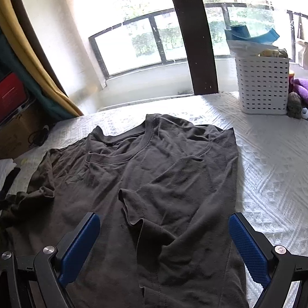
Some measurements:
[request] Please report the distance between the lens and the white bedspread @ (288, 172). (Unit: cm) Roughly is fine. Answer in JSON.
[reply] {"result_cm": 17}
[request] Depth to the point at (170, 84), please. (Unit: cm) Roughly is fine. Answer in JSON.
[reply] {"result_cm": 175}
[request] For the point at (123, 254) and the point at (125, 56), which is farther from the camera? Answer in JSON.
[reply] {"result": "point at (125, 56)"}
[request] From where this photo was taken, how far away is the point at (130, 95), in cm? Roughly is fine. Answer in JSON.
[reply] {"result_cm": 193}
